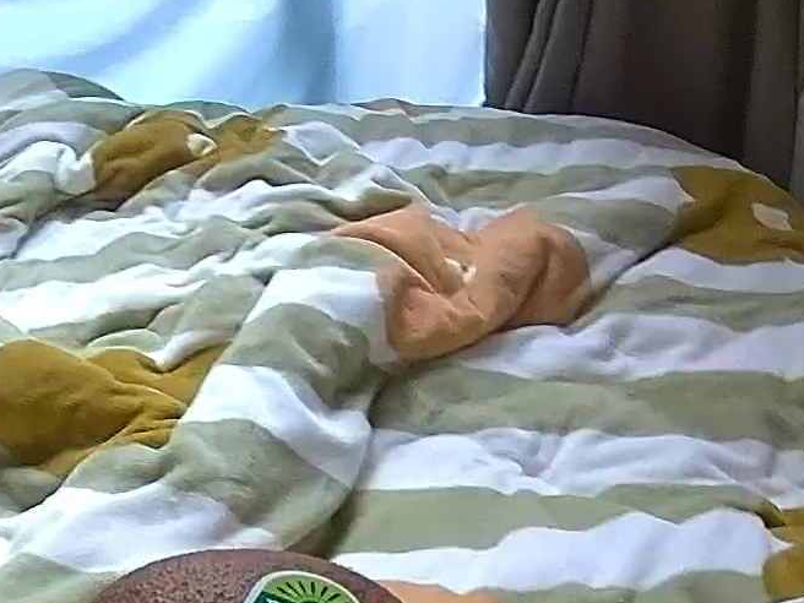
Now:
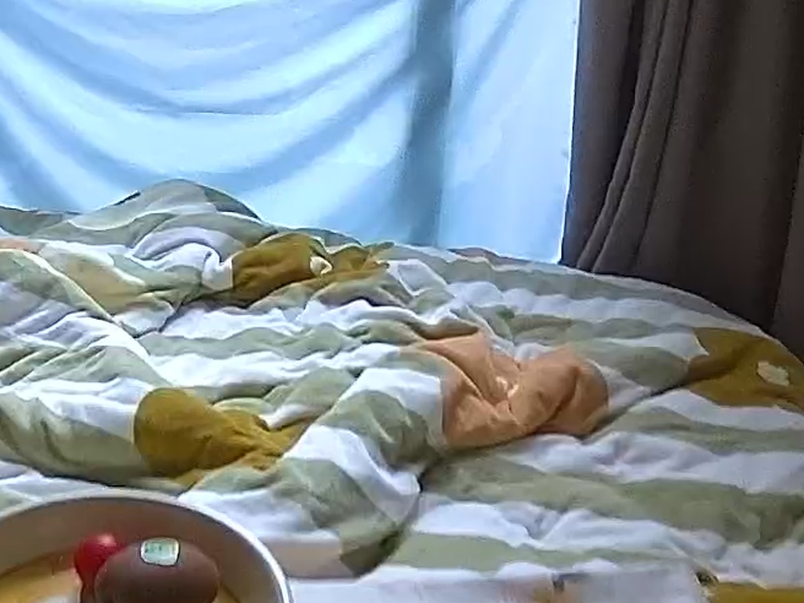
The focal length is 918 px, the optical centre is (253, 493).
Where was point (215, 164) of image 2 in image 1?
[63, 46]
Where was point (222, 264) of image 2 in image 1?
[79, 160]
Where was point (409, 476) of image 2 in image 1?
[355, 414]
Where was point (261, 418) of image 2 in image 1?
[148, 357]
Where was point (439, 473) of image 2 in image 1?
[392, 399]
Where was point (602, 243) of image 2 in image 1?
[533, 78]
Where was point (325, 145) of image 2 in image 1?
[190, 3]
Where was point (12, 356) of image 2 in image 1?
out of view
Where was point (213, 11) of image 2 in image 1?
out of view
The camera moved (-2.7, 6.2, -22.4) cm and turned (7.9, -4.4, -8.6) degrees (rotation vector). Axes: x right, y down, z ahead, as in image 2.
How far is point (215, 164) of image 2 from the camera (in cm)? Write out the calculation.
In image 1: (63, 46)
Lens distortion: too large to triangulate
Depth by eye: about 154.3 cm
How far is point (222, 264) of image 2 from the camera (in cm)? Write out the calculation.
In image 1: (79, 160)
Lens distortion: too large to triangulate
Depth by eye: about 120.8 cm
